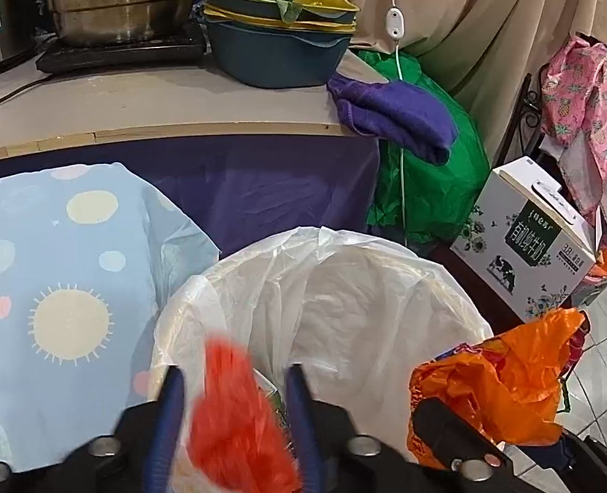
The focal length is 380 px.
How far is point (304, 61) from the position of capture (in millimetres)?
494

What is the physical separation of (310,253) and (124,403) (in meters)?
0.174

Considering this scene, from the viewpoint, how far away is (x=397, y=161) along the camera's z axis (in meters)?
0.676

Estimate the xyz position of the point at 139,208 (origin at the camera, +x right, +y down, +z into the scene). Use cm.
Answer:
(-15.9, -3.9, 34.6)

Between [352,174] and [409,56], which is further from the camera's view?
[409,56]

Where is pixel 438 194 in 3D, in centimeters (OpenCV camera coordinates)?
(25.9, -10.0, 68.8)

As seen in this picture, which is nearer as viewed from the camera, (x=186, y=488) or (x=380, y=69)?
(x=186, y=488)

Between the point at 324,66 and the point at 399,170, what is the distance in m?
0.246

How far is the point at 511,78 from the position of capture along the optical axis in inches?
33.39

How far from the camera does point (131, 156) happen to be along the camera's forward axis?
456mm

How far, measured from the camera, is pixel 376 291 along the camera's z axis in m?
0.327

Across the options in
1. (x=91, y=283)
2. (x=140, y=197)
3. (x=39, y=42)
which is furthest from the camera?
(x=39, y=42)

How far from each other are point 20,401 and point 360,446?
232 millimetres

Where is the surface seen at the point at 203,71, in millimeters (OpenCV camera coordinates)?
(-147, -282, 543)

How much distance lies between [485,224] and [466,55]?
1.691 feet

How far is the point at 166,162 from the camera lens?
524 millimetres

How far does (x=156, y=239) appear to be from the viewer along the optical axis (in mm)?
363

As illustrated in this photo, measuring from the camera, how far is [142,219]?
34.0cm

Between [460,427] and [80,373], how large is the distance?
23.3 cm

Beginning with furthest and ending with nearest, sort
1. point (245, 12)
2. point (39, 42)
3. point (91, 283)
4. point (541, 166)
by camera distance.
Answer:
1. point (541, 166)
2. point (39, 42)
3. point (245, 12)
4. point (91, 283)

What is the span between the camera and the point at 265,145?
0.568 metres

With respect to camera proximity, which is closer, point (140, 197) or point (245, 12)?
point (140, 197)

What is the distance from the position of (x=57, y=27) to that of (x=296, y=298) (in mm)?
599
